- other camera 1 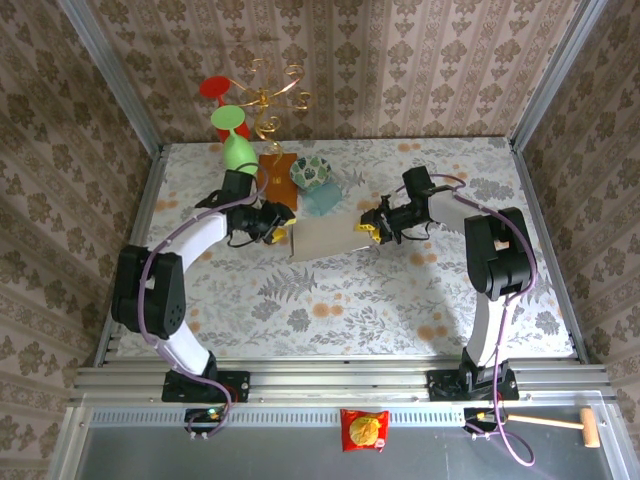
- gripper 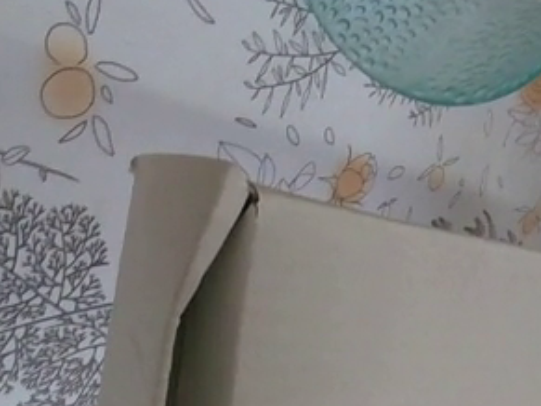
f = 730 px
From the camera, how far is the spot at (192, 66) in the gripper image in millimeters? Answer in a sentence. Relative to the camera, the spot at (192, 66) in the gripper image sits at a depth of 181 millimeters.
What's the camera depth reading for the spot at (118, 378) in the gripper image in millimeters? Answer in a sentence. The distance between the lens and the spot at (118, 378) in the gripper image is 111 millimeters.
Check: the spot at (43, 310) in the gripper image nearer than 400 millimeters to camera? yep
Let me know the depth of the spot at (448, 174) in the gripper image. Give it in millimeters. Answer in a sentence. The camera is separated from the spot at (448, 174) in the gripper image by 274 millimeters.
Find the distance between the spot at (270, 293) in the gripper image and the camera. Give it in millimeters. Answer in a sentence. The distance from the camera to the spot at (270, 293) in the gripper image comes out to 112 millimeters.
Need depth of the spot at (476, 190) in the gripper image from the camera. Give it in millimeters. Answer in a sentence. The distance from the camera to the spot at (476, 190) in the gripper image comes out to 293 millimeters.
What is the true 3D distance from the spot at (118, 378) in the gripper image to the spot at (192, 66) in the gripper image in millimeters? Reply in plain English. Straight-line distance, the spot at (118, 378) in the gripper image to the spot at (192, 66) in the gripper image: 92 millimeters.
